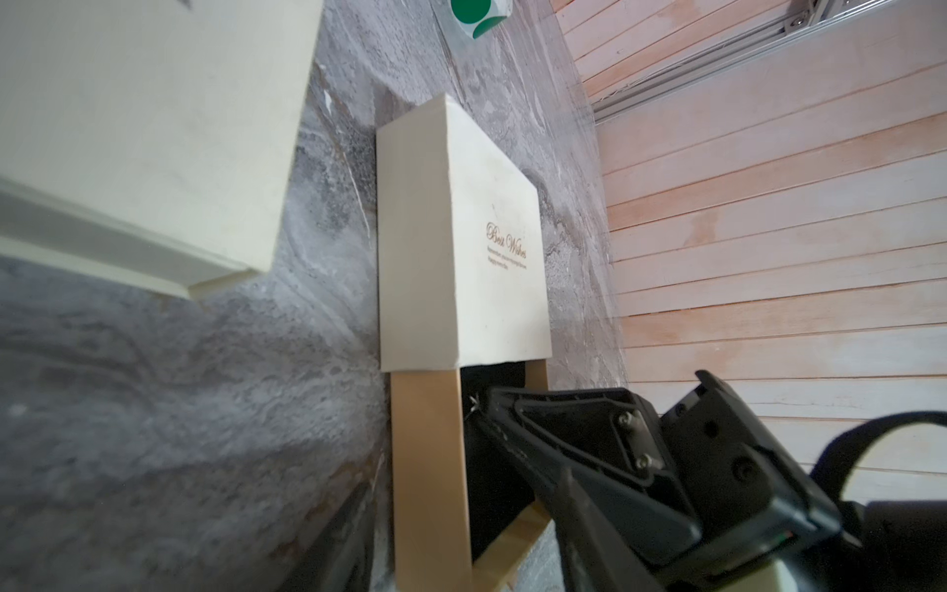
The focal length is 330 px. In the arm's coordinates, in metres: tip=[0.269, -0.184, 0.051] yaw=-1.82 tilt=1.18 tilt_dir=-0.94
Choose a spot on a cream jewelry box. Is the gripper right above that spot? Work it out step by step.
Cream jewelry box: pixel (492, 230)
Where the gripper would land: (445, 487)
Error right in the image ≈ 0.017 m
Error up in the image ≈ 0.087 m
Image right, in the arm's axes = (cos(yaw), sin(yaw)) = (cos(-1.82), sin(-1.82)) = (-0.247, -0.969)
Image up, in the arm's axes = (-sin(yaw), cos(yaw)) = (0.969, -0.247)
Move = error right × image right + error up × image up = 0.017 × (-0.247, -0.969) + 0.087 × (0.969, -0.247) = (0.080, -0.038) m
Goal = tip + move = (0.269, -0.184) + (0.080, -0.038) = (0.349, -0.222) m
Length of the move = √(0.080² + (-0.038)²) = 0.089 m
Lined up (within 0.02 m)? 0.089 ≥ 0.02, so no
